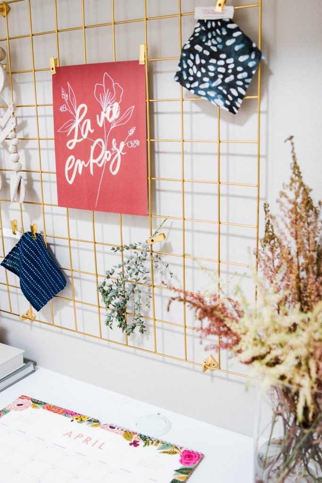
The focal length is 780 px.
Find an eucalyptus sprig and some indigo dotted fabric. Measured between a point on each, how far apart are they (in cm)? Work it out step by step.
Eucalyptus sprig: pixel (130, 285), depth ≈ 138.8 cm
Indigo dotted fabric: pixel (218, 62), depth ≈ 120.5 cm
Offset across the image ≈ 38.4 cm
Depth offset = 138.8 − 120.5 = 18.3 cm
Straight-line distance = √(offset across the image² + depth offset²) = √(38.4² + 18.3²) = 42.5 cm
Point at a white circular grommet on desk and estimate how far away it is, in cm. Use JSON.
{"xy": [153, 425], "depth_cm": 136.9}
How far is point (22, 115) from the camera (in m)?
1.476
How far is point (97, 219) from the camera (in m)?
1.423
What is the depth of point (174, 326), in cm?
137.1
